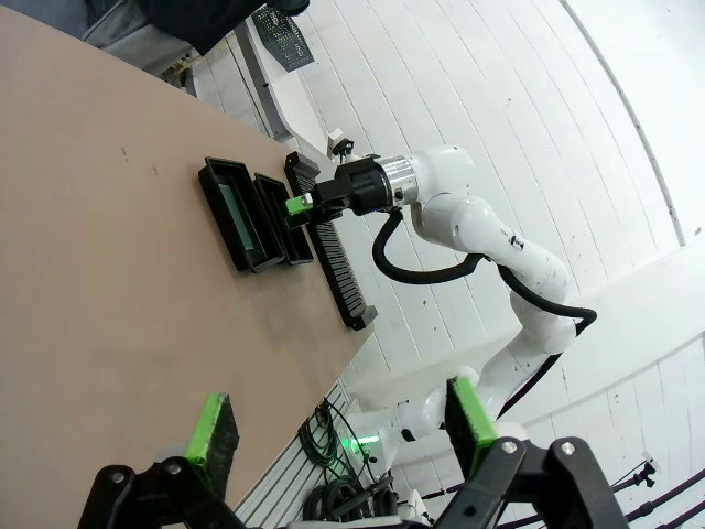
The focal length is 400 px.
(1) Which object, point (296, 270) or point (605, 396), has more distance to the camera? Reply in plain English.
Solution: Point (605, 396) is the more distant one.
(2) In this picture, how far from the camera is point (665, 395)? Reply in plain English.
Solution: I'd say 5.9 ft.
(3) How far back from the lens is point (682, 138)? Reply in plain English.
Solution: 5.6 ft from the camera.
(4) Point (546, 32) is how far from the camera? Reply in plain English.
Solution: It's 6.1 ft away.
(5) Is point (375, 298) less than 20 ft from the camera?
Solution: Yes
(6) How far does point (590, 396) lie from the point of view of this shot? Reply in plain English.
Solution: Maybe 6.3 ft.
